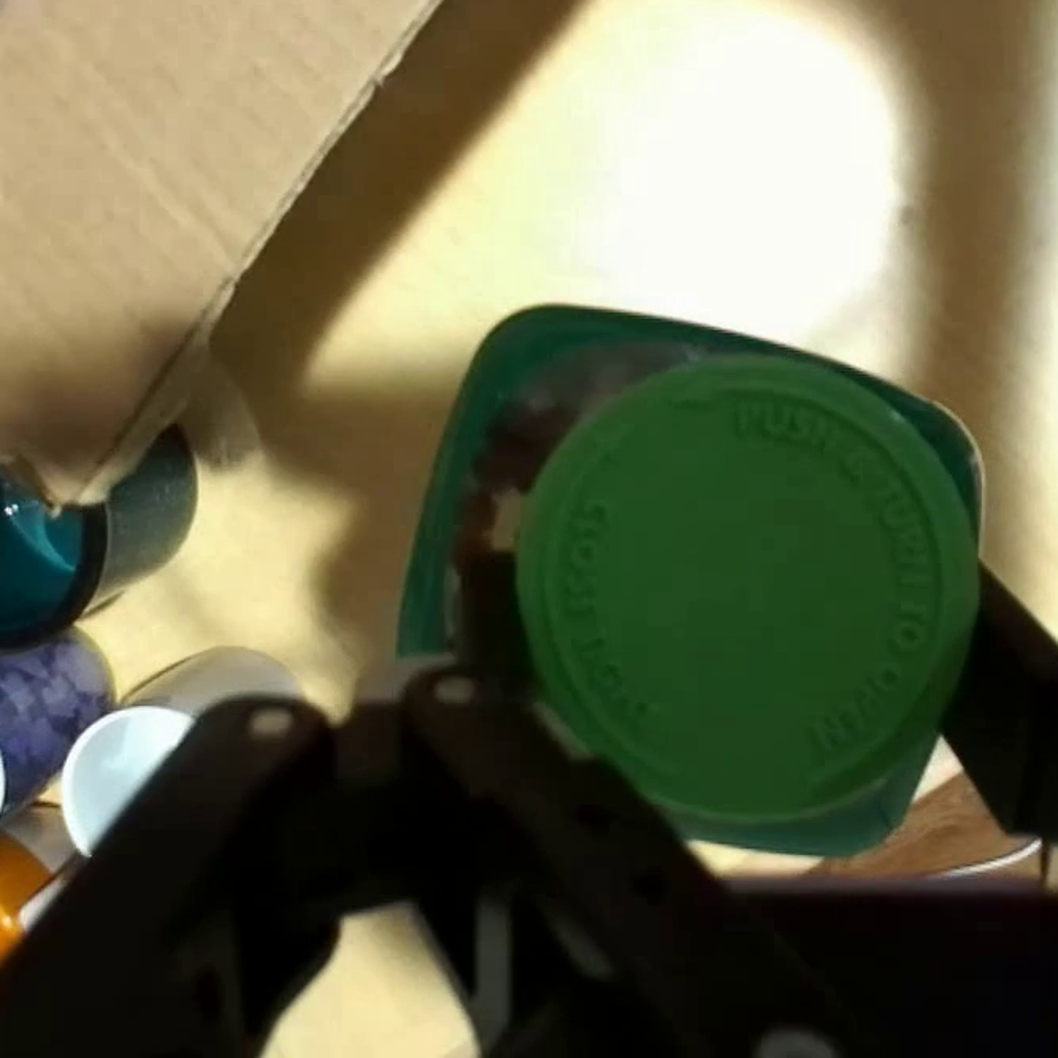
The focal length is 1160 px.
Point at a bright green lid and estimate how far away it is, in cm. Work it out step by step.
Location: (744, 540)
Edge pixels: (747, 357), (747, 819)
Size in the image = 819 - 357 = 462 px
Actual size ≈ 5.5 cm
Distance from the camera = focal length · actual size / size in the image = 1160 · 5.5 / 462 = 13.8 cm
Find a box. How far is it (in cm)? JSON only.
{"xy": [40, 195], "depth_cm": 23.9}
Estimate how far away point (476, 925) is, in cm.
10.7
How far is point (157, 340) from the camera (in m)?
0.23
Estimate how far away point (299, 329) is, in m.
0.50
